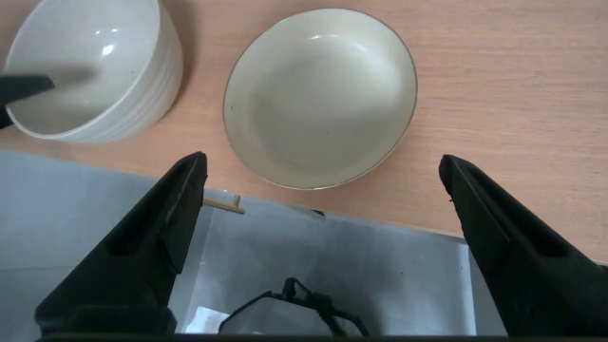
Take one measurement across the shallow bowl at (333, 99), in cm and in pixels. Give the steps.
Real size ~ 14.9 cm
Edges: (223, 99), (416, 99)
Apparent size = 416 - 223 = 193 px
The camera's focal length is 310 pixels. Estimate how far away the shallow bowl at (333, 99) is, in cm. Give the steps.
Distance = focal length * real size / apparent size = 310 * 14.9 / 193 = 23.9 cm
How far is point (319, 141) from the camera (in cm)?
24.3
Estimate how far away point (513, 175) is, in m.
0.206
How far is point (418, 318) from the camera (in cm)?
86.9
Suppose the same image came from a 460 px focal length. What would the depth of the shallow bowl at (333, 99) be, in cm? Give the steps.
Distance = focal length * real size / apparent size = 460 * 14.9 / 193 = 35.5 cm
